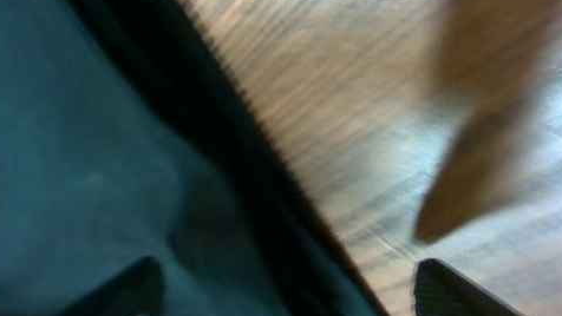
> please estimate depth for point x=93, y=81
Somewhere near 3.8 inches.
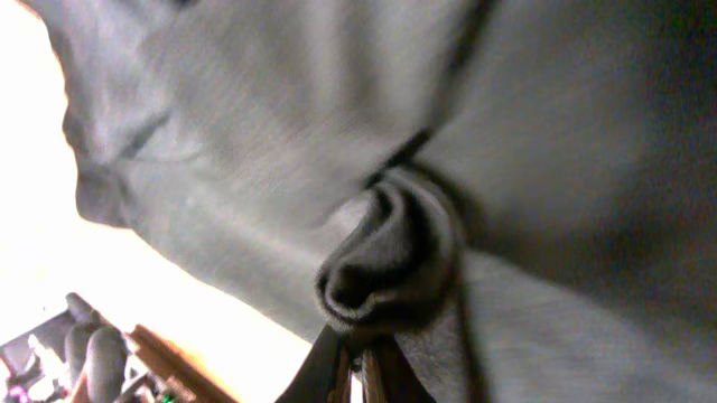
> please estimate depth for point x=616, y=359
Somewhere near 4.0 inches.
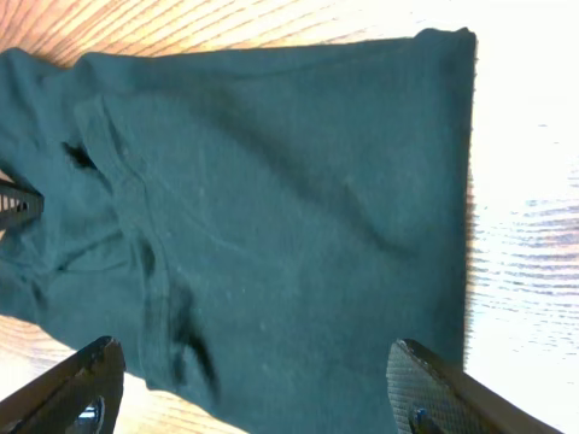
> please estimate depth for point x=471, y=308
Somewhere near 7.2 inches.
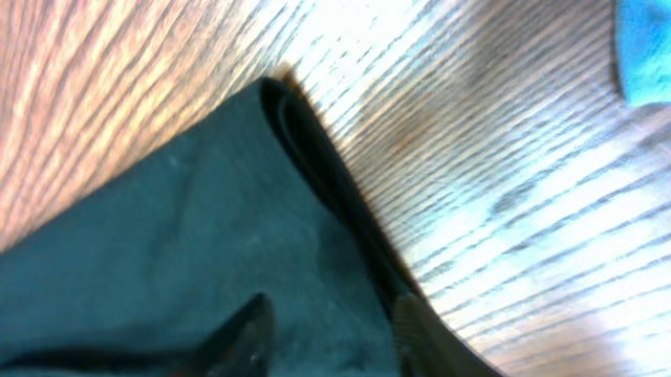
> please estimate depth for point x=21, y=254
Somewhere near 8.4 inches.
